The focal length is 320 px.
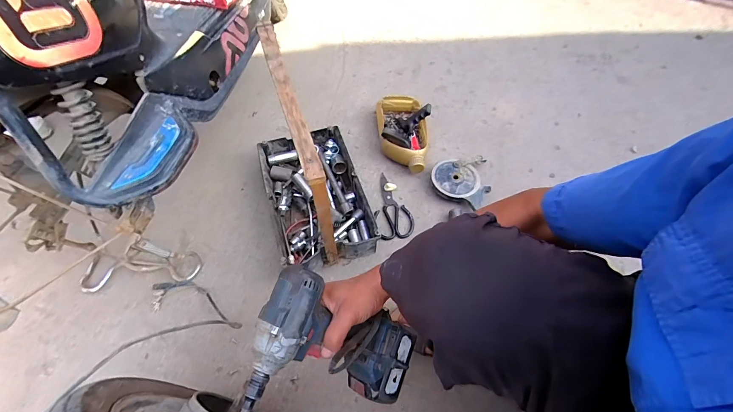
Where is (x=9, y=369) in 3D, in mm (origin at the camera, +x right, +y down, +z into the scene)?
(-668, 307, 607)

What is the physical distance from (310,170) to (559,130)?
79.0cm

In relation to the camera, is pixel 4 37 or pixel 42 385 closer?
pixel 4 37

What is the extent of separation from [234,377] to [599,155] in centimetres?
101.3

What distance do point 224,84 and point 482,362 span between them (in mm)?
719

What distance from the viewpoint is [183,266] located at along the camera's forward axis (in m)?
0.727

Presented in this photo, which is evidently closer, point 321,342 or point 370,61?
point 321,342

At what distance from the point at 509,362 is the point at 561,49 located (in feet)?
3.488

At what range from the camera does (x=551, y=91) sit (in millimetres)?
946

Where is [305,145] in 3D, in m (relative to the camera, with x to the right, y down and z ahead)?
(-0.087, -0.085, 0.461)

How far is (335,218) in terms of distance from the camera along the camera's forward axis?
2.524ft

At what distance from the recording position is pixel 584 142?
34.85 inches

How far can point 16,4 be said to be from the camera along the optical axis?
344mm

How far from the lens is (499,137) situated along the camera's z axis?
0.897 meters

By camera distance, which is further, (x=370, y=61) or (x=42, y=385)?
(x=370, y=61)

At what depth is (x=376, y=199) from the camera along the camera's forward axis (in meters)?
0.838

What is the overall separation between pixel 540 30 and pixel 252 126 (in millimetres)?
1076

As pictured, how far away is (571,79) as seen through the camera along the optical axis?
95.2 cm

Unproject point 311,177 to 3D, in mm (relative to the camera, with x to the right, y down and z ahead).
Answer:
(-74, -38, 430)

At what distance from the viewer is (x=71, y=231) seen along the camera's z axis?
2.223 feet

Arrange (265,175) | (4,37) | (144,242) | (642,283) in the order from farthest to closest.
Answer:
(265,175), (144,242), (4,37), (642,283)

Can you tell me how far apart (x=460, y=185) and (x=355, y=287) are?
0.469 meters

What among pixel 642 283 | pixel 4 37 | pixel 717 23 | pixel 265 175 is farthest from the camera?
pixel 717 23
